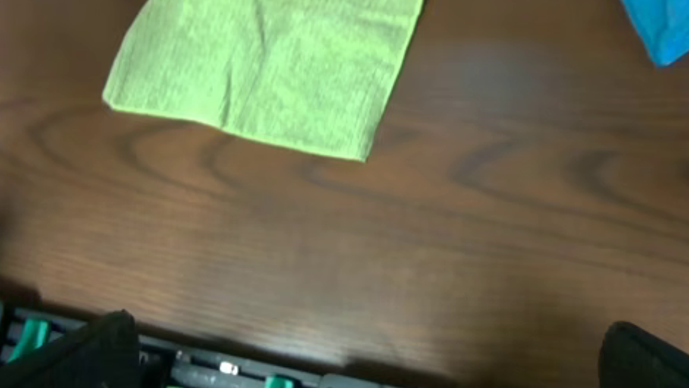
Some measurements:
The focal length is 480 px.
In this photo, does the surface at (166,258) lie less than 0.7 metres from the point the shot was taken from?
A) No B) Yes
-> B) Yes
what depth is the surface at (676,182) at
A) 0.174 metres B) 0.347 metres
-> B) 0.347 metres
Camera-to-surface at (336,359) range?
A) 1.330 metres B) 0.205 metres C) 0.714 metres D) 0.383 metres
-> D) 0.383 metres
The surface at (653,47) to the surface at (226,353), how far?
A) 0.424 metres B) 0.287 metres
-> A) 0.424 metres
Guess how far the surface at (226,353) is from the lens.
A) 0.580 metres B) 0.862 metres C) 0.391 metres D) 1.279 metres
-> C) 0.391 metres
